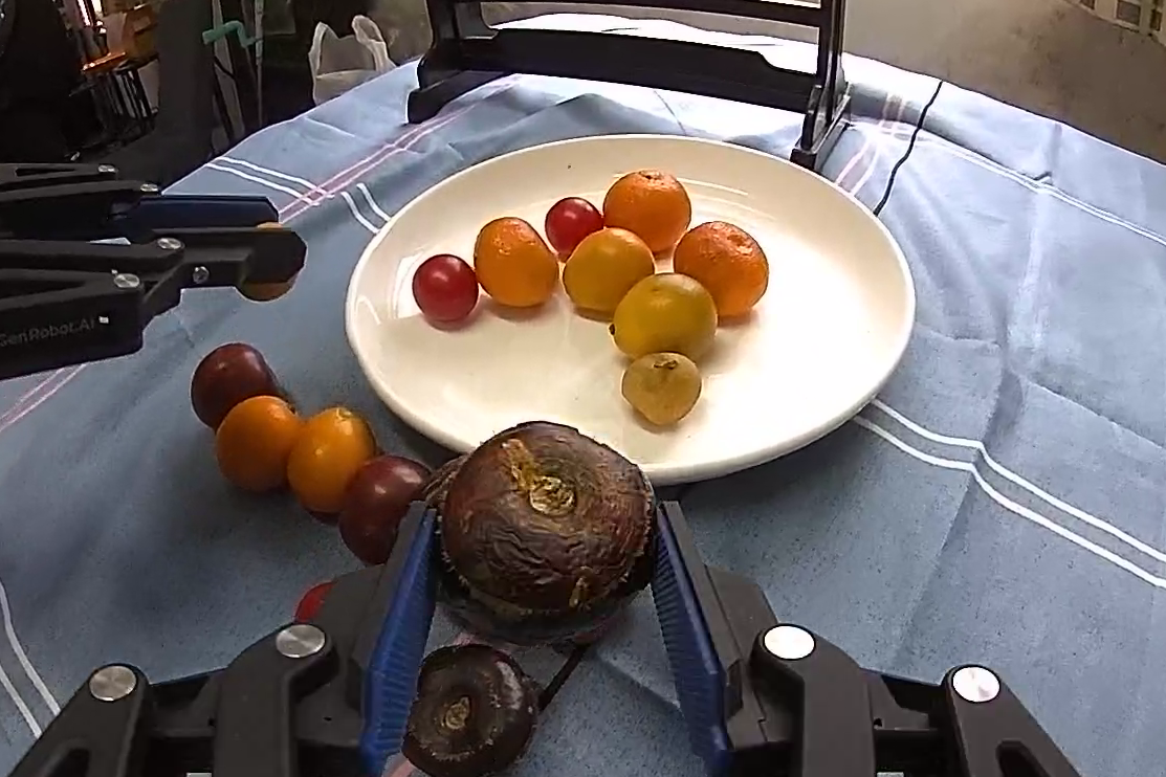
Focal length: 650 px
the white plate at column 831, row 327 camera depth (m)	0.27
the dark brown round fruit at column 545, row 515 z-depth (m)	0.11
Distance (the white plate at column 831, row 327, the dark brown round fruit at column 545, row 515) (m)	0.21
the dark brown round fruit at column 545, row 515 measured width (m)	0.04
